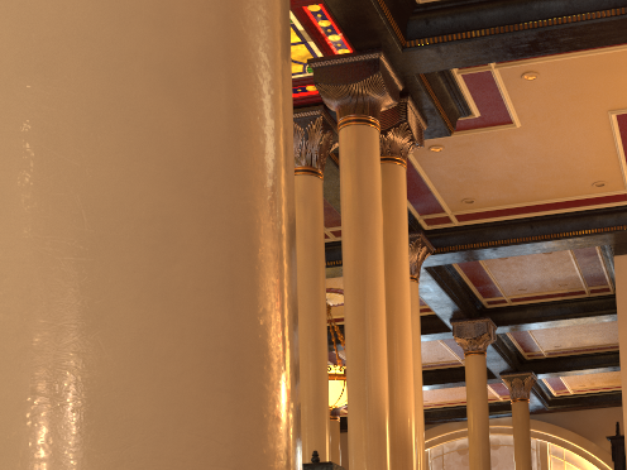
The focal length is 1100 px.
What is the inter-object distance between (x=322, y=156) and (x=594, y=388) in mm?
14894

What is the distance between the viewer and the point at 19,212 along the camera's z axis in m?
0.61

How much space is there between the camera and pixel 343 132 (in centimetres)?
1009

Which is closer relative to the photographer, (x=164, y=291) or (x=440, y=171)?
(x=164, y=291)

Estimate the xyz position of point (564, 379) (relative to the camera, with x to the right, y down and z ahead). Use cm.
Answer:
(532, 297, 2337)

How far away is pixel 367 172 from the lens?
390 inches

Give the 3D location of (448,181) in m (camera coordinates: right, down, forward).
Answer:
(1.55, -0.64, 13.40)

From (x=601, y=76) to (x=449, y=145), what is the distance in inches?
81.3

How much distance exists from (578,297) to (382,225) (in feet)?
28.3

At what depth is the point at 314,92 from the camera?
1141 cm

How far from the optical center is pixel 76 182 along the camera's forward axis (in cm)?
63

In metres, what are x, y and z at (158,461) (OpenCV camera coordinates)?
(-0.08, 0.12, 0.60)

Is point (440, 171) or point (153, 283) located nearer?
point (153, 283)

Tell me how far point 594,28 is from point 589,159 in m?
3.38

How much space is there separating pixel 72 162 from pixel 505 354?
2009 cm

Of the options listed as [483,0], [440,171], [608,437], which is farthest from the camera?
[608,437]

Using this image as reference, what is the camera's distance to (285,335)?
72 cm

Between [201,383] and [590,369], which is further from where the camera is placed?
[590,369]

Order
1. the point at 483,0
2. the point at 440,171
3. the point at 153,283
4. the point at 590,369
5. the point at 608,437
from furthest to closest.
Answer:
1. the point at 590,369
2. the point at 608,437
3. the point at 440,171
4. the point at 483,0
5. the point at 153,283

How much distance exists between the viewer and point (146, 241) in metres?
0.63

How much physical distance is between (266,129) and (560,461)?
2556 centimetres

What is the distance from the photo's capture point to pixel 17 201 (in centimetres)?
61

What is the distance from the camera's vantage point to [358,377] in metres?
9.29
